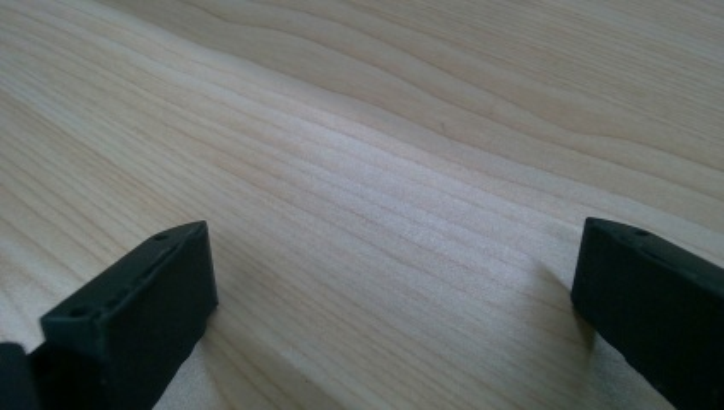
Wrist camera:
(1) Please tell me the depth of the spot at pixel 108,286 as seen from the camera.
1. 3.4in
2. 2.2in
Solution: 2.
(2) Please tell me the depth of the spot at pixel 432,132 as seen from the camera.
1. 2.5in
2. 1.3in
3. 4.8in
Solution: 3.
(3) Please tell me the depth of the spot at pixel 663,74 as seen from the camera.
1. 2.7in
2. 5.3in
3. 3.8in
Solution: 2.
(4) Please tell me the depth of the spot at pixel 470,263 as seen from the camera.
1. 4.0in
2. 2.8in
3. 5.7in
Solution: 1.
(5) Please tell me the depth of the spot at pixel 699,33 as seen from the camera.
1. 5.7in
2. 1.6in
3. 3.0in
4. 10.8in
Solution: 1.
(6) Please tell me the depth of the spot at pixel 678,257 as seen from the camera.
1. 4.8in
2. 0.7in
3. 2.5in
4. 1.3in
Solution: 3.
